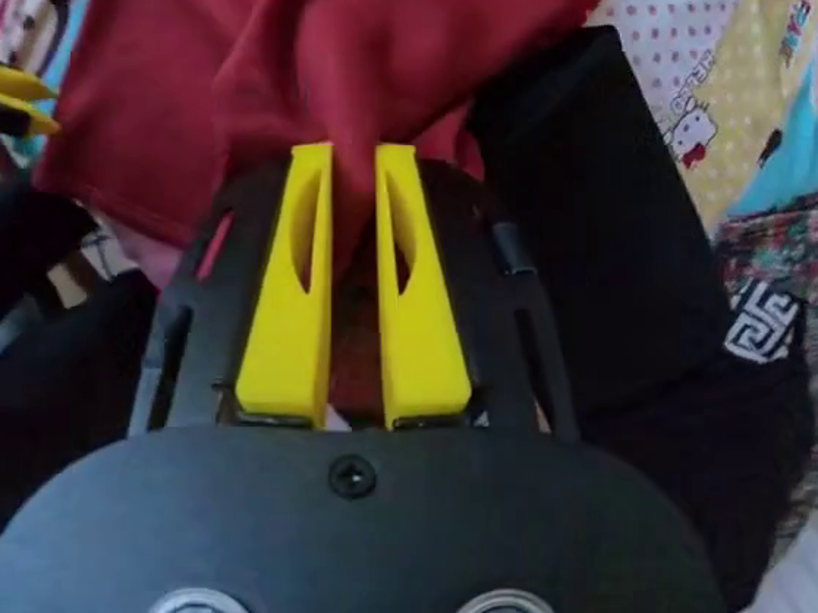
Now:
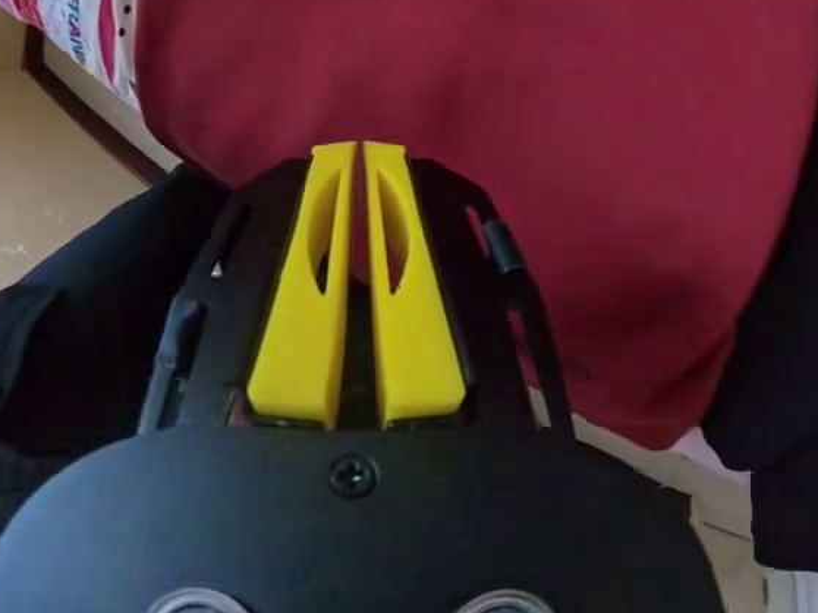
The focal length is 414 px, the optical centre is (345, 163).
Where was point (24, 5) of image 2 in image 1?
out of view
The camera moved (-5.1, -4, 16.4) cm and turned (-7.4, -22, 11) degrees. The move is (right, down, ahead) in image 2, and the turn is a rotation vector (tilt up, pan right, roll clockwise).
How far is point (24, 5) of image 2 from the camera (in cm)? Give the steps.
In image 1: out of view, so can't triangulate
Depth ≈ 42.0 cm
